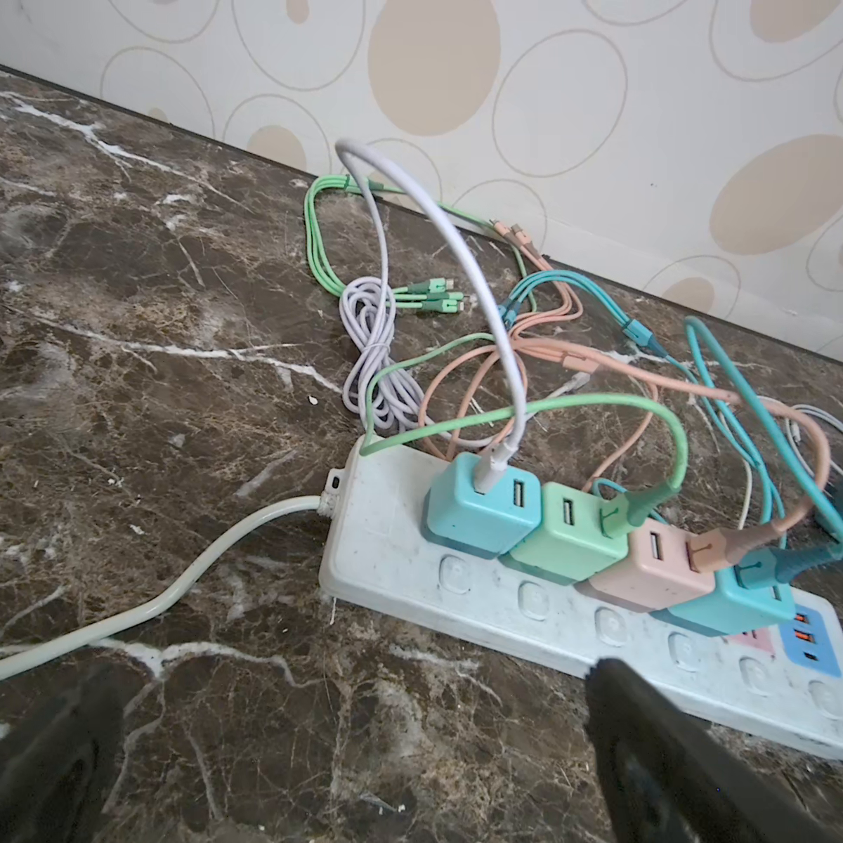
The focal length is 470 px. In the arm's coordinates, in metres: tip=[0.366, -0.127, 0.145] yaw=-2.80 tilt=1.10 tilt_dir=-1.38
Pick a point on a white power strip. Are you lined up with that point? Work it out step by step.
White power strip: pixel (454, 592)
Spot straight below the gripper: (260, 741)
Error right in the image: about 0.081 m
Error up in the image: about 0.054 m
Image right, in the arm's axes = (cos(yaw), sin(yaw)) = (cos(-2.80), sin(-2.80)) = (-0.942, -0.335)
Image up, in the arm's axes = (-sin(yaw), cos(yaw)) = (0.335, -0.942)
Move = error right * image right + error up * image up = 0.081 * (-0.942, -0.335) + 0.054 * (0.335, -0.942) = (-0.058, -0.078) m
Goal = tip + move = (0.366, -0.127) + (-0.058, -0.078) = (0.308, -0.205) m
Distance to move = sqrt((-0.058)^2 + (-0.078)^2) = 0.097 m
Lined up (within 0.02 m)? 0.097 >= 0.02, so no
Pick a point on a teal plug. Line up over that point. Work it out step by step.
Teal plug: pixel (473, 522)
Spot straight below the gripper: (260, 741)
Error right in the image: about 0.077 m
Error up in the image: about 0.072 m
Image right, in the arm's axes = (cos(yaw), sin(yaw)) = (cos(-2.80), sin(-2.80)) = (-0.942, -0.335)
Image up, in the arm's axes = (-sin(yaw), cos(yaw)) = (0.335, -0.942)
Move = error right * image right + error up * image up = 0.077 * (-0.942, -0.335) + 0.072 * (0.335, -0.942) = (-0.048, -0.094) m
Goal = tip + move = (0.366, -0.127) + (-0.048, -0.094) = (0.318, -0.221) m
Distance to move = sqrt((-0.048)^2 + (-0.094)^2) = 0.106 m
Already lined up (within 0.02 m)? 0.106 >= 0.02, so no
